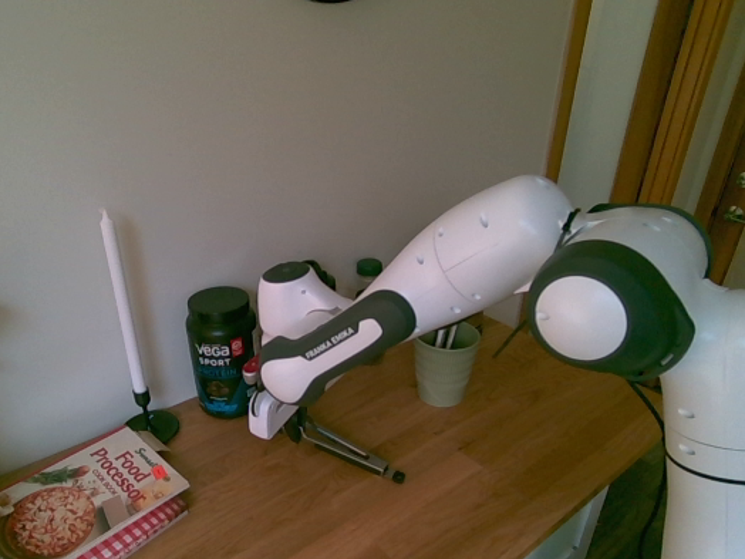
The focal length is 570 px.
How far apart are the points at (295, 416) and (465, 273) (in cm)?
47.6
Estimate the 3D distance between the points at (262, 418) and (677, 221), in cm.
58.3
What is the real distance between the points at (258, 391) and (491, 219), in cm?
44.3
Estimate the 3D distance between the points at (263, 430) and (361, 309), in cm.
33.1
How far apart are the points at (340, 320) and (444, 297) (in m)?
0.12
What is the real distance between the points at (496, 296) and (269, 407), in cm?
40.6
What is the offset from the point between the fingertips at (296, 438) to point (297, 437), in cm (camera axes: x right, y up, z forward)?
0.3, 0.7, -2.5
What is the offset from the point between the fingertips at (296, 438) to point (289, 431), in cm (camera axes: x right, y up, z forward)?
-1.2, 1.6, -2.1
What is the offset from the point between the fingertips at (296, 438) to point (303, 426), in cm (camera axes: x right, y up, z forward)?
1.3, 2.6, -2.1
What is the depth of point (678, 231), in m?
0.47
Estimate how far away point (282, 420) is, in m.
0.90
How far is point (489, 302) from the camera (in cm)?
57.9
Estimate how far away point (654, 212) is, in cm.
48.8
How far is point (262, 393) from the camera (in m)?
0.85
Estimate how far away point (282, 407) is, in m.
0.89
